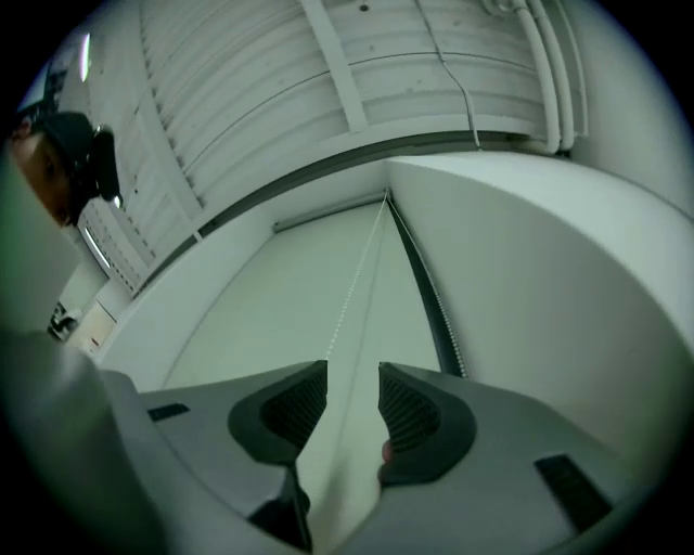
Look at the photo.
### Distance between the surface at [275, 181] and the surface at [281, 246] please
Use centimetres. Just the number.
79.8

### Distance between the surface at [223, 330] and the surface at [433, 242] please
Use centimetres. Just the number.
61.9

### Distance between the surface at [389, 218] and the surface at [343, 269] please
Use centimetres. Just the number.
34.8

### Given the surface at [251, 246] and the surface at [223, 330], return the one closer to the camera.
surface at [223, 330]

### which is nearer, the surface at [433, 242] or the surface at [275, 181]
surface at [433, 242]

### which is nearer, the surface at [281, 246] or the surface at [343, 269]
surface at [343, 269]

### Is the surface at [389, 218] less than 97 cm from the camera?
Yes

